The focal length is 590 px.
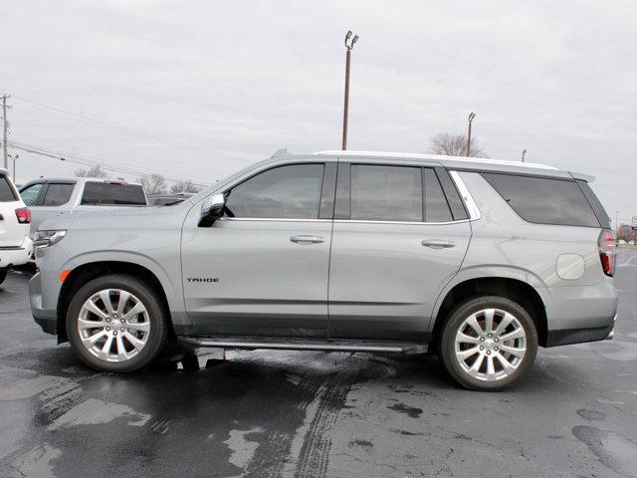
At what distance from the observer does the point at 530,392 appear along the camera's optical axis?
488 centimetres

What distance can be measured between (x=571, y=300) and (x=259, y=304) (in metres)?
2.51

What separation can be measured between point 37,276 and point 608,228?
4845 mm

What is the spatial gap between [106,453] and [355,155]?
9.62 ft

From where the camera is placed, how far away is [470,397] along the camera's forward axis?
4668mm

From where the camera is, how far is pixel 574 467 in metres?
3.39

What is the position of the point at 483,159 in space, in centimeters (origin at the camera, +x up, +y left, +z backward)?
(68, -142, -510)

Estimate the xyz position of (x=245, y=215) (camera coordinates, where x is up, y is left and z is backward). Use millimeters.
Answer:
(191, 599, -4840)

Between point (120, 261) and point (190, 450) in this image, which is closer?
point (190, 450)

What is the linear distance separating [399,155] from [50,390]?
335 cm

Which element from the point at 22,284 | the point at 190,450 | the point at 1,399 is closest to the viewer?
the point at 190,450

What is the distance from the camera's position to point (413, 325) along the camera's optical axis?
15.6 feet

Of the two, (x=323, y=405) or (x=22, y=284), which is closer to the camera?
(x=323, y=405)

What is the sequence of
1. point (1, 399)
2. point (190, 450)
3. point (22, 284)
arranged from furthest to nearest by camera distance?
point (22, 284)
point (1, 399)
point (190, 450)

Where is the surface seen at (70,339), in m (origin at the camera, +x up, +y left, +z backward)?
(-0.83, 2.07, -4.93)

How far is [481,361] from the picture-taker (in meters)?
4.79

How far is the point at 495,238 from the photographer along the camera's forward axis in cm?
474

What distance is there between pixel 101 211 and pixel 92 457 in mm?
2428

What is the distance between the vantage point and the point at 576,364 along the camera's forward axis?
5898mm

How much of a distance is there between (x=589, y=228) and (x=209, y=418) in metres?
3.34

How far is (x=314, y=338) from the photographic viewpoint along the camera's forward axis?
16.0ft

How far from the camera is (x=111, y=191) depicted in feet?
40.2
